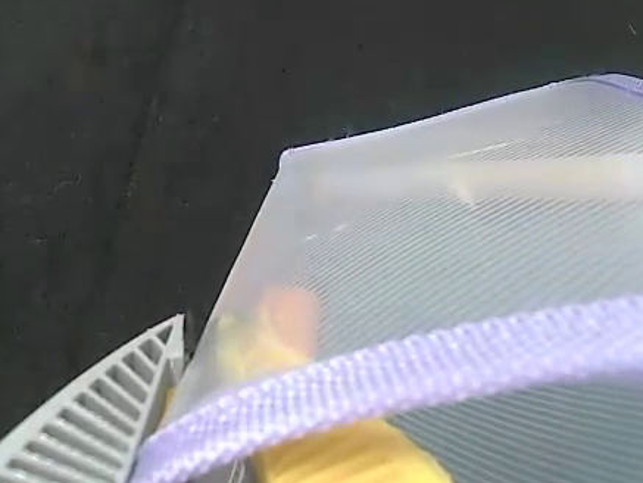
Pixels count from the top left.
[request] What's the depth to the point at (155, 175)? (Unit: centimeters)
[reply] 29.7
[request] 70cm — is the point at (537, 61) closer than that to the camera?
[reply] Yes
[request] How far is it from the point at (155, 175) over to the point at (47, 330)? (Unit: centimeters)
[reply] 8.2
